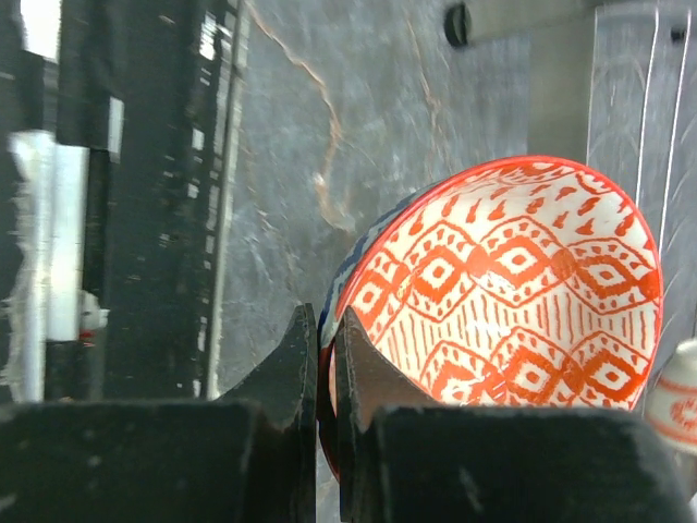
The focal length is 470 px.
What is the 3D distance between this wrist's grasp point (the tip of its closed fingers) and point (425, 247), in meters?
0.039

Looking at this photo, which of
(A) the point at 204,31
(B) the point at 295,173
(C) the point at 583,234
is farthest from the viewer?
(B) the point at 295,173

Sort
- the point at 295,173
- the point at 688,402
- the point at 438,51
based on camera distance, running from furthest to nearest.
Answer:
the point at 688,402, the point at 438,51, the point at 295,173

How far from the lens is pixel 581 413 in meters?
0.035

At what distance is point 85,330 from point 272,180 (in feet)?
0.310

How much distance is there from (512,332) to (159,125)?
0.148 metres

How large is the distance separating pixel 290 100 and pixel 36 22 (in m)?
0.093

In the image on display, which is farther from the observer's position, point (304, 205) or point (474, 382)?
point (304, 205)

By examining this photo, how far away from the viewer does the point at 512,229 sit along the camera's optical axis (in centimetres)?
15.7

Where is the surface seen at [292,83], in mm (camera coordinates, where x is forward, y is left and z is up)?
(201, 24, 76)

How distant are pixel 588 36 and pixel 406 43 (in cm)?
8.1

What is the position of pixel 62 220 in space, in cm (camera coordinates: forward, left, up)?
(15.7, 9.8, 1.4)

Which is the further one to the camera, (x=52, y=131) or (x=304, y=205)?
(x=304, y=205)

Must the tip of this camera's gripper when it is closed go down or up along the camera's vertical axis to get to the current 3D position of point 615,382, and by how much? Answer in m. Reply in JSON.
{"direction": "down", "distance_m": 0.024}

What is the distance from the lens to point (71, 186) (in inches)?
6.19

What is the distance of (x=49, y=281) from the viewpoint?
0.519 ft

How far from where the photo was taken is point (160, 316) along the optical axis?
0.185 metres

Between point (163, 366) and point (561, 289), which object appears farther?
point (163, 366)

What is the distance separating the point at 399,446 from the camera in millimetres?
33

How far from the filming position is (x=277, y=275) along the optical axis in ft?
0.701

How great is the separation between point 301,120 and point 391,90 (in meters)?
0.054

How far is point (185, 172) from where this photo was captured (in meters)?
0.180

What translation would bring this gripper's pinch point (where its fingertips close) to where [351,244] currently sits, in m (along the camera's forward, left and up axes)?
(0.086, -0.007, 0.026)

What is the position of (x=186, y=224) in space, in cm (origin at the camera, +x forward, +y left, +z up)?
(18.5, 6.4, 1.4)

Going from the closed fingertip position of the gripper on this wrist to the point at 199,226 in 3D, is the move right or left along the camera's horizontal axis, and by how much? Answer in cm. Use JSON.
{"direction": "left", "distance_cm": 5.4}

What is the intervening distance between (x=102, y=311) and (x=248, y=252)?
0.203 ft

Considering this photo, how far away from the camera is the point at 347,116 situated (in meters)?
0.220
